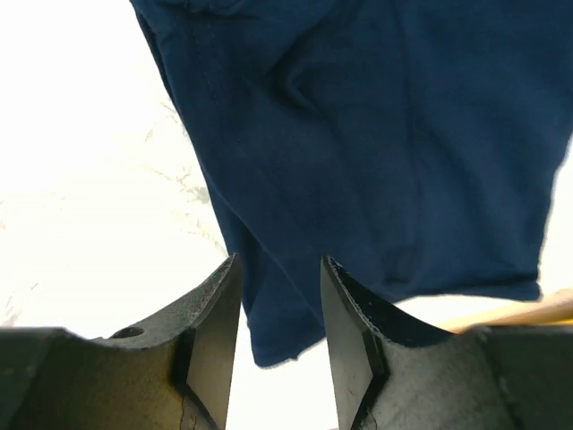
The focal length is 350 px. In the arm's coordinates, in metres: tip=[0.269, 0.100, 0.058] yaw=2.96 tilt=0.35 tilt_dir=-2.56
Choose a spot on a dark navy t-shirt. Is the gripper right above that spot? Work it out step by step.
Dark navy t-shirt: pixel (385, 134)
Spot straight below the gripper: (258, 205)
Error right in the image ≈ 0.070 m
Error up in the image ≈ 0.031 m
Image right, in the arm's axes = (cos(yaw), sin(yaw)) = (cos(2.96), sin(2.96)) = (-0.984, 0.181)
Image up, in the arm's axes = (-sin(yaw), cos(yaw)) = (-0.181, -0.984)
Move = error right × image right + error up × image up = 0.070 × (-0.984, 0.181) + 0.031 × (-0.181, -0.984) = (-0.074, -0.018) m
Goal = tip + move = (0.269, 0.100) + (-0.074, -0.018) = (0.195, 0.082) m
Length of the move = √((-0.074)² + (-0.018)²) = 0.076 m
Lined up (within 0.02 m)? 0.076 ≥ 0.02, so no
